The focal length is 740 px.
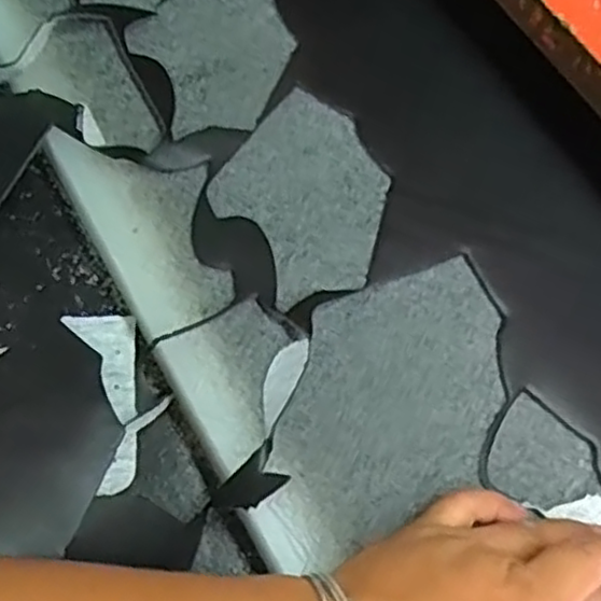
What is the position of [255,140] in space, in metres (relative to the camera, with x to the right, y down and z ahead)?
(-0.027, -0.094, 0.446)

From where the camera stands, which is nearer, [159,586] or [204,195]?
[159,586]

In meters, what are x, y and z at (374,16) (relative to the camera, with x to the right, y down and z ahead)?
(0.045, -0.180, 0.492)

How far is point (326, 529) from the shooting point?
1.173 feet

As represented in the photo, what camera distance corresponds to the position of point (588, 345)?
1.376 ft

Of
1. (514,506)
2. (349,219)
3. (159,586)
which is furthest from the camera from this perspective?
(349,219)

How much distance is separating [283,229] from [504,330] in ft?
0.43

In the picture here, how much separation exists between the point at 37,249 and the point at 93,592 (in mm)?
248

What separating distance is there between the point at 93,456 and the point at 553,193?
0.30 meters

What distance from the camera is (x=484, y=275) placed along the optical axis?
0.43 meters

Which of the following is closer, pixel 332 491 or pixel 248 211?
pixel 332 491

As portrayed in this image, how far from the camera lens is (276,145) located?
447 millimetres

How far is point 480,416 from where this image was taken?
392 mm

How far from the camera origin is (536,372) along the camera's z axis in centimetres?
40.7

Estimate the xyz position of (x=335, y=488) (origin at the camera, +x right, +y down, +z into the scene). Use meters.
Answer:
(0.017, 0.092, 0.366)

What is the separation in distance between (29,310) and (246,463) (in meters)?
0.16

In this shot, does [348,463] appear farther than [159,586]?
Yes

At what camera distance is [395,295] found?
0.41 m

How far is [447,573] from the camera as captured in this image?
300mm

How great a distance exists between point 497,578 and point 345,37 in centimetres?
33.4

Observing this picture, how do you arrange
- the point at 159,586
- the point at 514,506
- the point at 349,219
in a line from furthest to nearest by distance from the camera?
1. the point at 349,219
2. the point at 514,506
3. the point at 159,586

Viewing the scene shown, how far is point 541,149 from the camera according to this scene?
47.3cm

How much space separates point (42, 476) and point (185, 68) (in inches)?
10.21
